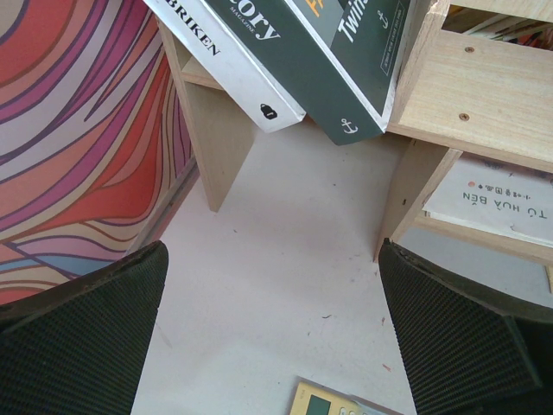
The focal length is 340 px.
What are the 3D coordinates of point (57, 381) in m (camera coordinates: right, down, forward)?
(-0.049, 0.039, 0.075)

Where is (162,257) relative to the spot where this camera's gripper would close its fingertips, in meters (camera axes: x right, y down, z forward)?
(-0.046, 0.003, -0.008)

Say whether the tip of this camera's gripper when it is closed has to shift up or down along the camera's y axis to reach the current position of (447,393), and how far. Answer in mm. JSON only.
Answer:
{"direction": "down", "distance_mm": 33}

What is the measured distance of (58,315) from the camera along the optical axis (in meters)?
0.075

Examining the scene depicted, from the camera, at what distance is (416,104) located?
0.279m

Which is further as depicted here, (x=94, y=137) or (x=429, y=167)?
(x=94, y=137)

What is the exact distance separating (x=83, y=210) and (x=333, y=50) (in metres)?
0.363

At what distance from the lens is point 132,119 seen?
447 millimetres

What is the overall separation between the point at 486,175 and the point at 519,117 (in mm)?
121

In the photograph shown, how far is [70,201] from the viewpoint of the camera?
15.46 inches

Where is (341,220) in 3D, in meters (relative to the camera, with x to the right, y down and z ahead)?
(0.098, 0.021, 0.511)

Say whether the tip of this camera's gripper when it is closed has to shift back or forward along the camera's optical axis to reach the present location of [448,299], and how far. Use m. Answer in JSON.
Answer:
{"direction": "back", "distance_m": 0.060}

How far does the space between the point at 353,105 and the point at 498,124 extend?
0.136 meters

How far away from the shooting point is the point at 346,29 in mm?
212

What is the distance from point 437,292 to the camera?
95 millimetres

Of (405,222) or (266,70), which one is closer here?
(266,70)

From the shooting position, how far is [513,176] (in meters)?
0.377

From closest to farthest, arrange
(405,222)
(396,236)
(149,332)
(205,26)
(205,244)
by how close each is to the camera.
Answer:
(149,332)
(205,26)
(405,222)
(396,236)
(205,244)

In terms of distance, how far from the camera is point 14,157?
0.312m

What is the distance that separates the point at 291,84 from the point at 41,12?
242 millimetres

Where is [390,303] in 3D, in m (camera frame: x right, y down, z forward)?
(0.045, 0.038, 0.135)

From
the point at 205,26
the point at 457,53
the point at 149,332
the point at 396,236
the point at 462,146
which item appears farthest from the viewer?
the point at 396,236

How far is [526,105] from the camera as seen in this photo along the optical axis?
0.912 ft

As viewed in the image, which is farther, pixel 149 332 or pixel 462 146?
pixel 462 146

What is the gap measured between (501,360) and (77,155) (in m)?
0.423

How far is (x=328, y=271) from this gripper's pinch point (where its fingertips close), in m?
0.335

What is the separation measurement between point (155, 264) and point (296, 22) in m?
0.143
